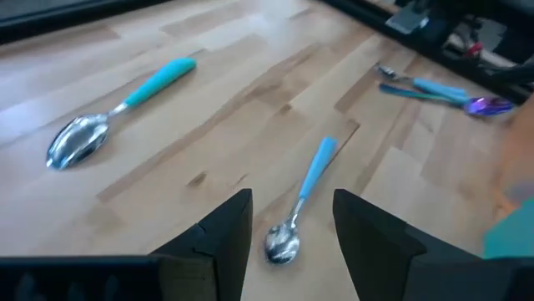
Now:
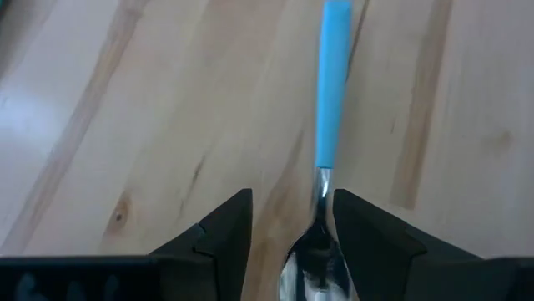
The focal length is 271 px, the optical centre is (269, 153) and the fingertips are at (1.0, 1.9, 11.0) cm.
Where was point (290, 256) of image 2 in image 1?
[271, 234]
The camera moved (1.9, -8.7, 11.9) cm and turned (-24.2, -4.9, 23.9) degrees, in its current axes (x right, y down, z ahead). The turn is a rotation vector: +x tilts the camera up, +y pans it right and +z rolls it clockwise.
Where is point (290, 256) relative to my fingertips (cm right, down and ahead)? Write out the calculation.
Same point in image 1: (271, 234)
Lens distortion: small
With the camera's turn undone = (271, 234) rotated by (24.2, 4.9, -23.9) degrees = (302, 108)
Shift in y = 108 - 256 = -148 px
Pixels from centre = 108 - 153 = -45 px
Depth = (focal length × move down - pixels from centre × move ahead) / shift = (271 × (-8.7) - (-45) × 11.9) / (-148) = (-2357.7 - (-535.5)) / (-148) = -1822.2 / (-148) = 12.3 cm
Right of the camera = (x - centre x) × depth / focal length = (290 - 269) × 12.3 / 271 = 1.0 cm
Down from the camera = (y - centre y) × depth / focal length = (256 - 153) × 12.3 / 271 = 4.7 cm
From the fingertips = (right, down, depth) - fingertips = (1.0, 4.7, 12.3) - (1.0, 1.9, 11.0) = (0.0, 2.8, 1.3) cm
Between the fingers? no
